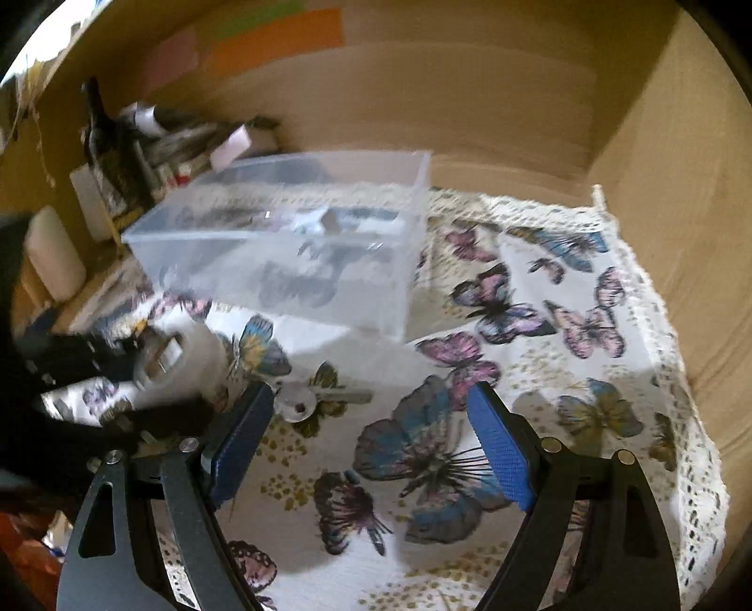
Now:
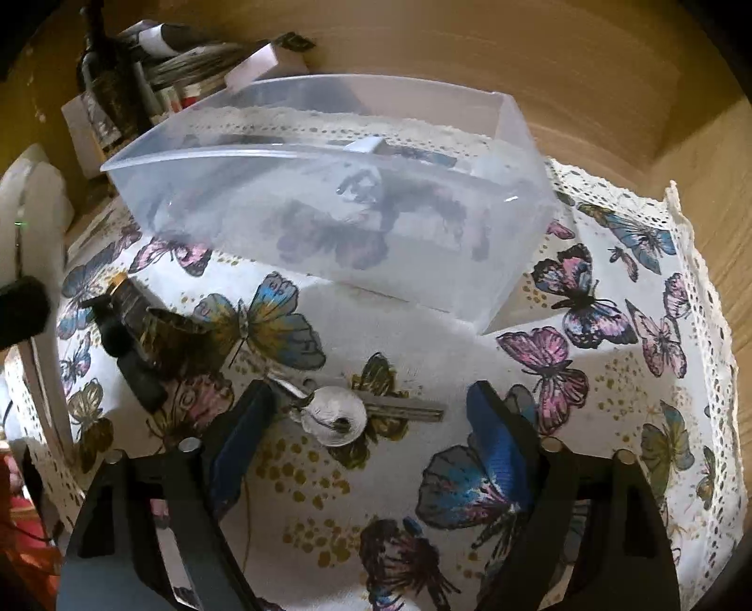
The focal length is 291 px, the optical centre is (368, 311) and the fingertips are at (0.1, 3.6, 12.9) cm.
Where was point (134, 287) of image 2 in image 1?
[154, 332]
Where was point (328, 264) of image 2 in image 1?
[293, 306]
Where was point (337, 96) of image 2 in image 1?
[301, 169]
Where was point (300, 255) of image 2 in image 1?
[274, 301]
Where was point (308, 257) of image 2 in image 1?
[279, 302]
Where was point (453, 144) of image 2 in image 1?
[395, 199]
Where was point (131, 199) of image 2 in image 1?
[145, 263]
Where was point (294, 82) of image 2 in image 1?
[265, 160]
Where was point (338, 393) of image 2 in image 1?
[298, 388]
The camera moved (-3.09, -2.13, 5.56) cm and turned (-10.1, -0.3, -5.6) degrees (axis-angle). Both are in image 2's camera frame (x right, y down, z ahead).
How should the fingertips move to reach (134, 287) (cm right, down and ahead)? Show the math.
Same point in image 1: (154, 332)
Lens distortion: too large to triangulate
Depth by eye ≈ 13.9 cm
Right of the camera ≈ -14.8 cm
Down from the camera ≈ -1.5 cm
Offset = (right, down, depth) - fingertips = (-14.8, -1.5, 13.9) - (0.1, 3.6, 12.9) = (-14.9, -5.1, 1.0) cm
Would closing now pinch that exact spot? no
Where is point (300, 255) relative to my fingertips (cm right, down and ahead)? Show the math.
Same point in image 1: (274, 301)
Lens distortion: too large to triangulate
Depth by eye ≈ 13.7 cm
Right of the camera = (x - centre x) · depth / focal length = (300 - 368) · 13.7 / 291 = -3.2 cm
Down from the camera = (y - centre y) · depth / focal length = (255 - 311) · 13.7 / 291 = -2.6 cm
Offset = (right, down, depth) - fingertips = (-3.2, -2.6, 13.7) - (0.1, 3.6, 12.9) = (-3.3, -6.2, 0.8) cm
Would closing now pinch that exact spot? no
